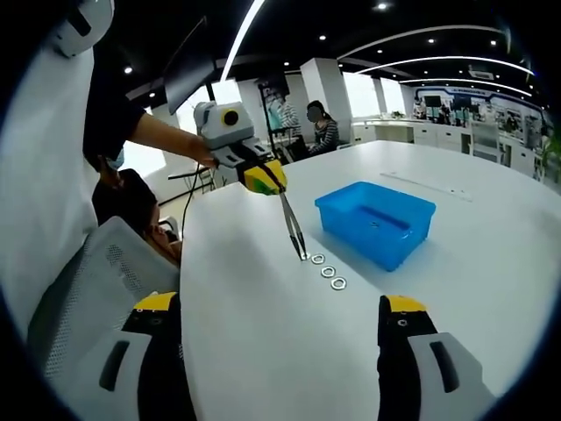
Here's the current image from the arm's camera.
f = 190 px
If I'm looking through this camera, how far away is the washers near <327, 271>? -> I'd say 22.8 cm.
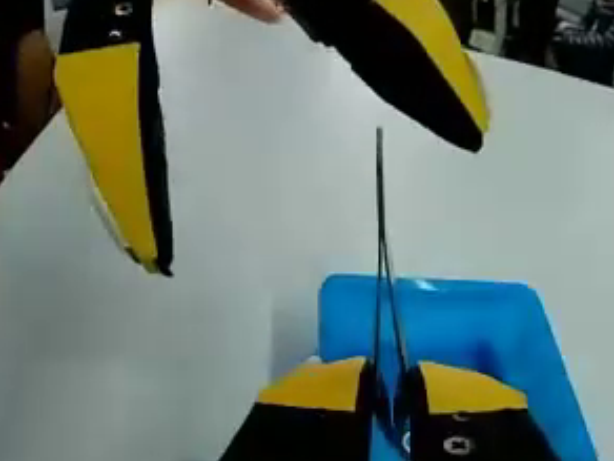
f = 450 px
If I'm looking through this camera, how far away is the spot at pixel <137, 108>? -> I'd say 8.8 cm.
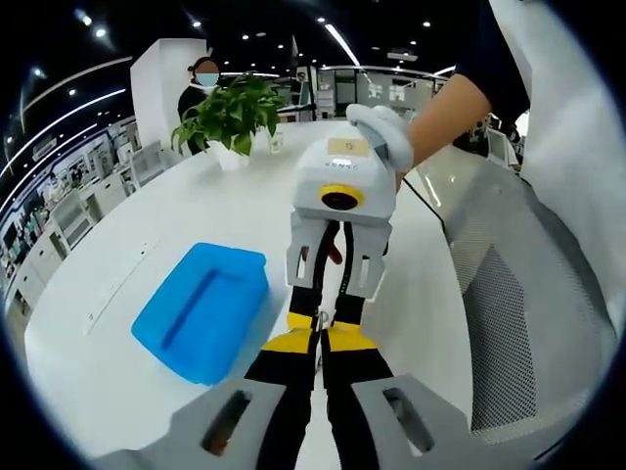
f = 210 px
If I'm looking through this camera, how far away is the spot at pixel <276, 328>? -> I'd say 21.5 cm.
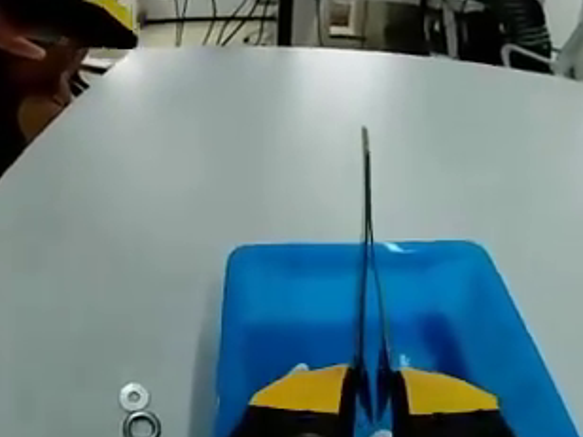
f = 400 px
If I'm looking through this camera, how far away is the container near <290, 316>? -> I'd say 19.6 cm.
